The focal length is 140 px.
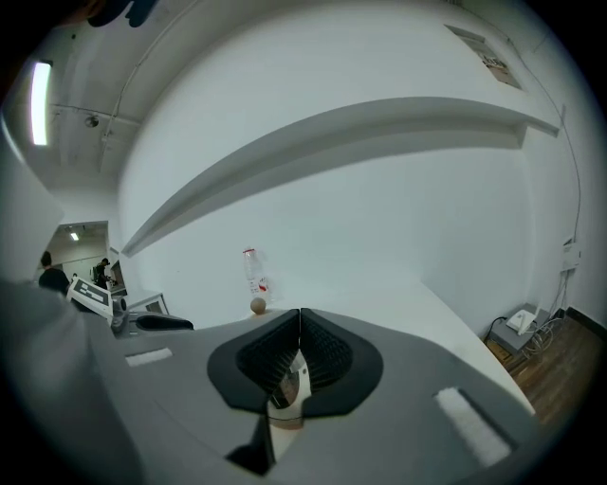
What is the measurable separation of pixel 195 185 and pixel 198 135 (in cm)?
26.8

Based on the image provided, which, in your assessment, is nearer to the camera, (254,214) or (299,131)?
(299,131)

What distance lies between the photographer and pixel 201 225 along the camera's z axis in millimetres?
797

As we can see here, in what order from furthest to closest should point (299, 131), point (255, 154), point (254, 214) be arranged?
point (254, 214) → point (255, 154) → point (299, 131)

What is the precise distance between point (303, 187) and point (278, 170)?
0.473 feet

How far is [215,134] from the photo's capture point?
0.514 meters

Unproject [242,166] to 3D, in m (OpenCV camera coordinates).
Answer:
(-0.299, -0.361, 0.619)

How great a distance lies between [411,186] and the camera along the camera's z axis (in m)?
0.465

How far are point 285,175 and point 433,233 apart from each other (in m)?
0.680

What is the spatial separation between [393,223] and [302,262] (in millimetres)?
420

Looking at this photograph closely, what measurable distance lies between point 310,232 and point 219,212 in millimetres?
537

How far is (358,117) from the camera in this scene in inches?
16.46

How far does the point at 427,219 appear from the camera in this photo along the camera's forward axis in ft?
1.526

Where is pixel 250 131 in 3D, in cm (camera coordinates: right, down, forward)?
(-20.7, -42.7, 46.0)

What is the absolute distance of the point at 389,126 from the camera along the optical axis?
1.459ft

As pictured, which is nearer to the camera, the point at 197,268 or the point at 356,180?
the point at 356,180

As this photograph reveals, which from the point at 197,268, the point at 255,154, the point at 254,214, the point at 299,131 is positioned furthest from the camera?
the point at 197,268

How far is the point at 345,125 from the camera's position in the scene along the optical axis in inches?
18.19

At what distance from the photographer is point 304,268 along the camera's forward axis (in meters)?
0.642

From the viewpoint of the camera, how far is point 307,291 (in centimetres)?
65.5

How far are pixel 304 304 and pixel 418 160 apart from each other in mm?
777

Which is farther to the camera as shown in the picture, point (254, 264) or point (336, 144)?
point (254, 264)

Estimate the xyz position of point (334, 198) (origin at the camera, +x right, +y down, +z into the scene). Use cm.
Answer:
(12.3, -17.0, 56.0)
